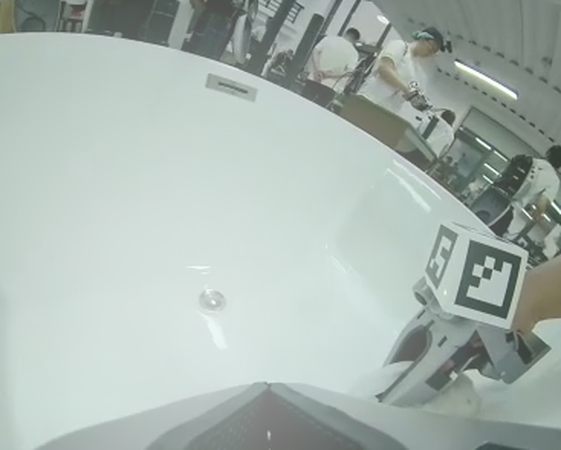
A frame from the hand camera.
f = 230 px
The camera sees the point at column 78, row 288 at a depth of 35 cm.
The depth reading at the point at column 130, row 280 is 43 cm.
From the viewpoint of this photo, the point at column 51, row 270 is 31 cm away.
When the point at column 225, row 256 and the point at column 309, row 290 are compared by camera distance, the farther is the point at column 309, row 290.
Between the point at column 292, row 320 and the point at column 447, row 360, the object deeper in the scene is the point at column 292, row 320.
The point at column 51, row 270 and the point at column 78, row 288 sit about 7 cm from each other.
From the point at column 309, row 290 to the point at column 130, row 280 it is 49 cm.
